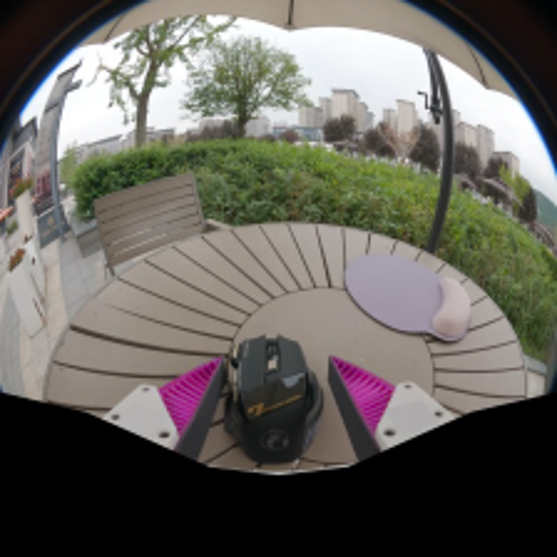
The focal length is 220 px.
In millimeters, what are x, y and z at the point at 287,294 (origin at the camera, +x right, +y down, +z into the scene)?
(12, 24, 312)

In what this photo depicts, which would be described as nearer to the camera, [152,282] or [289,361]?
[289,361]

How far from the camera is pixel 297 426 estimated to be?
13.1 centimetres

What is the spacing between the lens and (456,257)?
4.089 ft

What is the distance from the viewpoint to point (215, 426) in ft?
0.504

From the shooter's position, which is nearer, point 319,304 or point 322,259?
point 319,304

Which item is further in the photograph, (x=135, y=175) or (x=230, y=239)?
(x=135, y=175)

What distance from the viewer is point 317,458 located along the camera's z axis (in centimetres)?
13.1

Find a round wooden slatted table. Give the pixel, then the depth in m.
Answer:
(212, 287), 0.319 m

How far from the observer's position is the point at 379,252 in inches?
17.30

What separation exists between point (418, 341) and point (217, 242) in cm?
41.4

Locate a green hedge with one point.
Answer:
(324, 180)

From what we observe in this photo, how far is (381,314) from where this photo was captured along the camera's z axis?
0.272 m

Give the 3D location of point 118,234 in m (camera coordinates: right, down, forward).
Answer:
(-0.639, -0.170, 0.676)

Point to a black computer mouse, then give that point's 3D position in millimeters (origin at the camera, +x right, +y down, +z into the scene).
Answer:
(272,394), at (-5, 88, 148)

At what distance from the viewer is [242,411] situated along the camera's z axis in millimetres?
140

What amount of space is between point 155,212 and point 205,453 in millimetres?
897

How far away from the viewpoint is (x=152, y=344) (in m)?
0.221

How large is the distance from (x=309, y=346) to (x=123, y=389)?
21.9 cm

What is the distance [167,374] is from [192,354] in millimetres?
38
